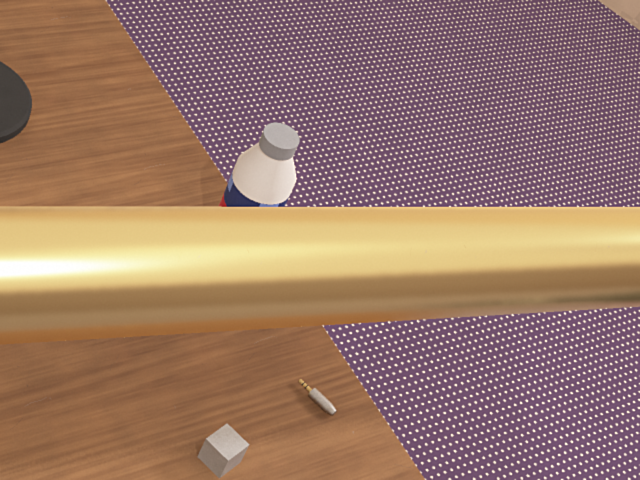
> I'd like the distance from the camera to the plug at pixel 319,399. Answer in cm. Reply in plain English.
The z-distance from the camera to the plug at pixel 319,399 is 109.4 cm.
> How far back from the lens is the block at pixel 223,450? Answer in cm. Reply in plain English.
The block at pixel 223,450 sits 101.0 cm from the camera.
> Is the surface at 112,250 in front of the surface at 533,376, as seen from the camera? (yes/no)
yes
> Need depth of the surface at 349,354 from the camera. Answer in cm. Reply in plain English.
From the viewpoint of this photo, the surface at 349,354 is 232.7 cm away.
